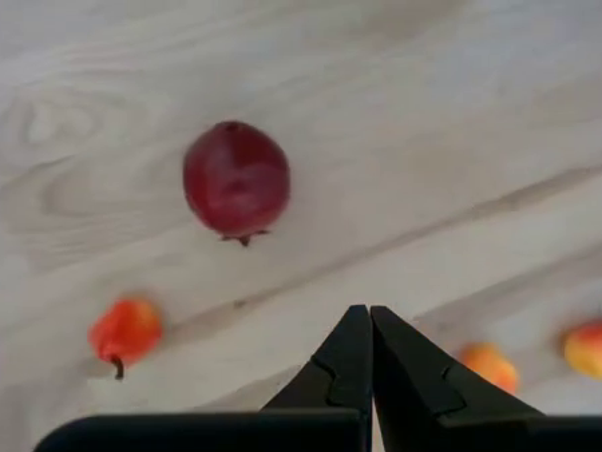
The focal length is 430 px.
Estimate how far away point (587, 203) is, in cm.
25.8
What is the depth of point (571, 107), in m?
0.244
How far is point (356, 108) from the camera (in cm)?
21.9
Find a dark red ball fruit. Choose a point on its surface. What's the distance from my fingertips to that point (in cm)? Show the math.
Where the fingertips would meet: at (365, 320), depth: about 11.0 cm
Dark red ball fruit: at (234, 166), depth: about 17.0 cm
Forward = object depth - fingertip depth = 17.0 - 11.0 = 6.0 cm
Right of the fingertips: about -4.6 cm
Down from the fingertips: about -5.0 cm
Total distance = sqrt(forward^2 + right^2 + down^2) = sqrt(6.0^2 + (-4.6)^2 + (-5.0)^2) = 9.1 cm
